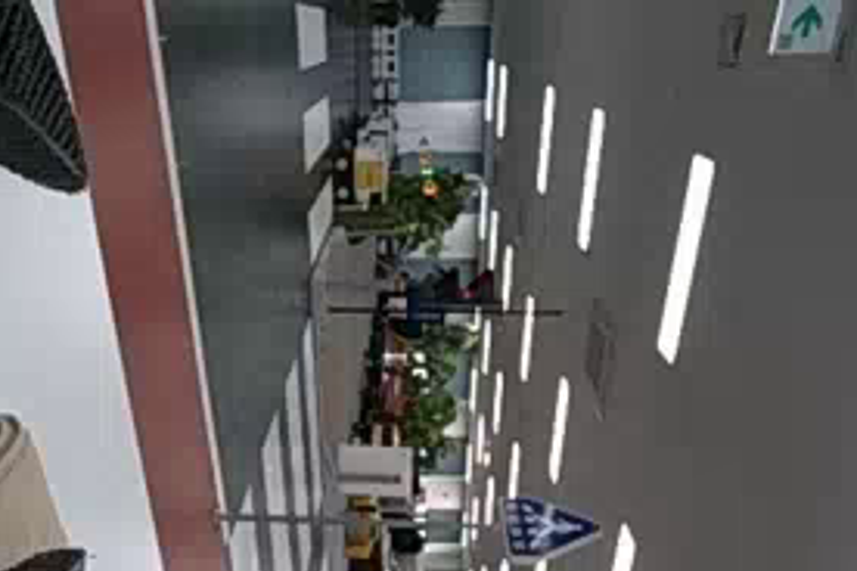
<question>Before I do anything, I need to know how wide the blue-and-white triangular sign near (548, 532) is.</question>
<answer>0.5 m</answer>
<question>So how far away from us is the blue-and-white triangular sign near (548, 532) in this picture?</question>
<answer>3.3 m</answer>
<question>For this image, determine the depth of the green-and-white arrow sign near (815, 35).</question>
<answer>2.5 m</answer>
